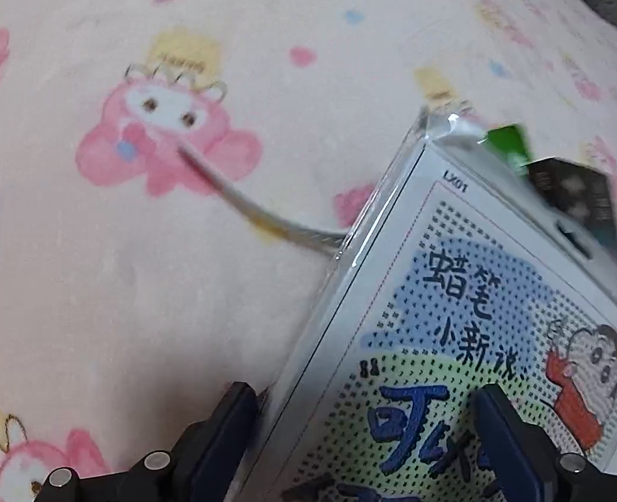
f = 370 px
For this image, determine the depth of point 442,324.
10.6 centimetres.
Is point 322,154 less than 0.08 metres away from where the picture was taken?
No.
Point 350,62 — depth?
20.5 centimetres.
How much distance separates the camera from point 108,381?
11.4 centimetres.
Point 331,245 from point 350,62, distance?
12.5 centimetres.
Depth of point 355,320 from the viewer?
10.3 centimetres.
